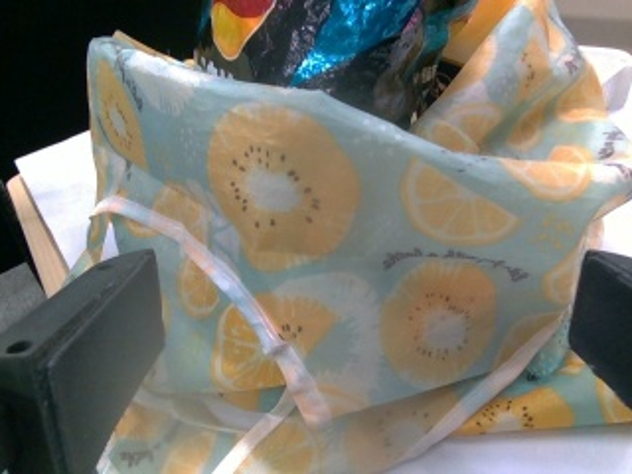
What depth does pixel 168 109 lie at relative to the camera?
119mm

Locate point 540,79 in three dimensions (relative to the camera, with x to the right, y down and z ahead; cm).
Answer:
(8.8, -6.1, 16.5)

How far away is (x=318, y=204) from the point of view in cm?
12.4

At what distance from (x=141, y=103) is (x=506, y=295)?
5.10 inches

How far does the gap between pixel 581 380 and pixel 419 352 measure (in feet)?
0.241

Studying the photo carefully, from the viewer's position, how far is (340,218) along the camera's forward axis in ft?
0.409

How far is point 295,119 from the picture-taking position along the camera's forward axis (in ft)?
0.376

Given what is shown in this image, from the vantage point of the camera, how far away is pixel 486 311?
0.471 ft

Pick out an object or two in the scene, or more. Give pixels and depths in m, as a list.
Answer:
- bag (352,257): 0.130 m

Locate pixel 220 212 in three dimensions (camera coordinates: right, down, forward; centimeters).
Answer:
(-3.0, -0.8, 13.6)

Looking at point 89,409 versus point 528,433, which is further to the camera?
point 528,433

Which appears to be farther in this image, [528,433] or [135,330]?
[528,433]

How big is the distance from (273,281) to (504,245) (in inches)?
2.82

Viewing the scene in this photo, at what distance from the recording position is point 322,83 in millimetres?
125

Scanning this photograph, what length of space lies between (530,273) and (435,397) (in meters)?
0.063

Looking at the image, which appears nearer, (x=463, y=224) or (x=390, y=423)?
(x=463, y=224)

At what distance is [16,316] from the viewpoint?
4.444 feet

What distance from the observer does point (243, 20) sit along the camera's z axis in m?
0.132
